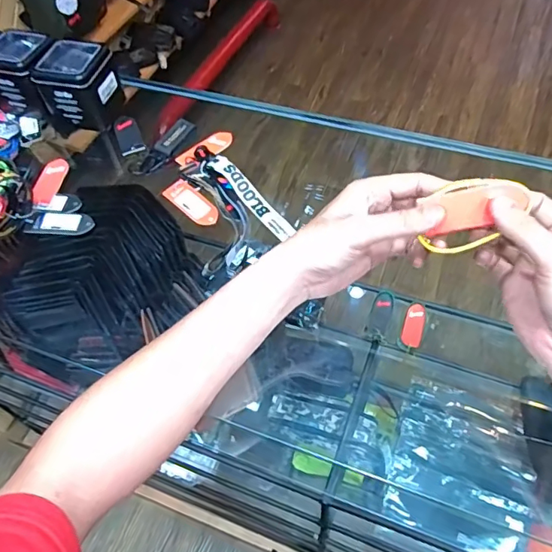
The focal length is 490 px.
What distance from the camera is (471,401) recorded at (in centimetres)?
101.6

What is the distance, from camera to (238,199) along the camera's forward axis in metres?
0.542

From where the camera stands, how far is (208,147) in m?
0.593

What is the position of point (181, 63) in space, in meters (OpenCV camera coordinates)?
(-0.444, -0.998, 2.324)

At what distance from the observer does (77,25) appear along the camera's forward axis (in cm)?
165.4

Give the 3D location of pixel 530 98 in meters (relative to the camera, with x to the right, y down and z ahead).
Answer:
(1.227, -0.857, 2.383)

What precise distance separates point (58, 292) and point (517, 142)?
2162 millimetres

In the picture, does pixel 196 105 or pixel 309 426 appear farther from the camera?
pixel 196 105

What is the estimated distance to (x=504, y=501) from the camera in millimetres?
927

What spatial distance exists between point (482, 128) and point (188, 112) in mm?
1371

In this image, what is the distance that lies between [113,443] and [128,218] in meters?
0.533

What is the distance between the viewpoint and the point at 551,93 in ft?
7.856

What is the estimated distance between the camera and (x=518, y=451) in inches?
37.19

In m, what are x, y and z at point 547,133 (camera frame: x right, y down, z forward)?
(1.252, -0.658, 2.284)

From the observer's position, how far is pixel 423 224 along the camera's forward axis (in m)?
0.345

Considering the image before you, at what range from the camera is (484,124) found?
2313 millimetres

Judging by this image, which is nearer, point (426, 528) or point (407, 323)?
point (407, 323)

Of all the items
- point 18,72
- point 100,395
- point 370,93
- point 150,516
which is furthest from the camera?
point 370,93

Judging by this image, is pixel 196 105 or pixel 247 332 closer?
pixel 247 332

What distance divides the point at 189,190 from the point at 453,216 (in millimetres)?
304

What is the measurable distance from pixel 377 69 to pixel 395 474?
2236 millimetres

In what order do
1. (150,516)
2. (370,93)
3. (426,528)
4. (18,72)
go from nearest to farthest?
(18,72)
(426,528)
(150,516)
(370,93)

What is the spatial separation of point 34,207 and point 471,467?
876 mm
